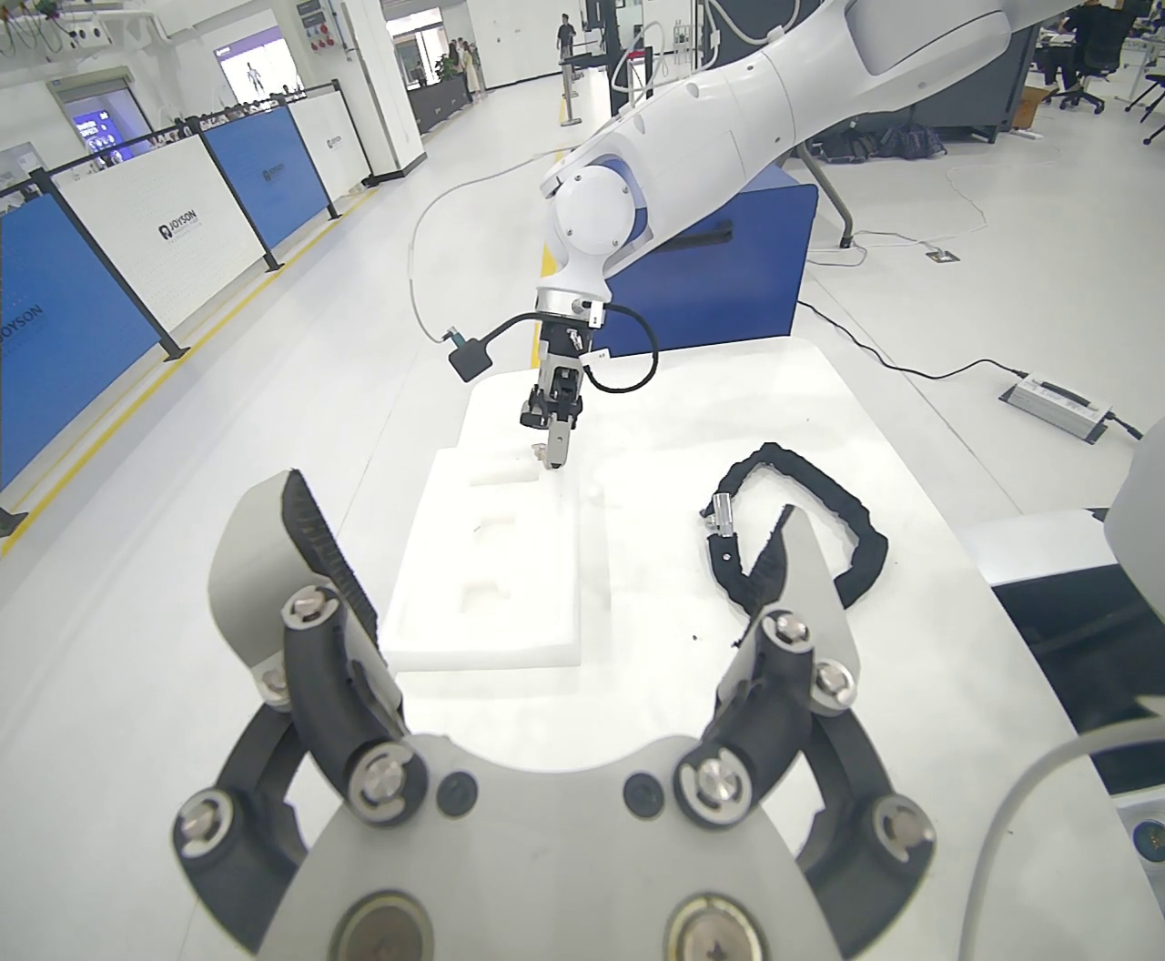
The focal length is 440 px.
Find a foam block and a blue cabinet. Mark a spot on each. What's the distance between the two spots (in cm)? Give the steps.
Foam block: pixel (491, 582), depth ≈ 47.0 cm
Blue cabinet: pixel (726, 264), depth ≈ 72.2 cm
Offset across the image ≈ 59.8 cm
Depth offset = 72.2 − 47.0 = 25.2 cm
Straight-line distance = √(offset across the image² + depth offset²) = √(59.8² + 25.2²) = 64.9 cm
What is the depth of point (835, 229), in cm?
240.7
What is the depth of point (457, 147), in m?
5.709
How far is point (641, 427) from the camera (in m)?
0.651
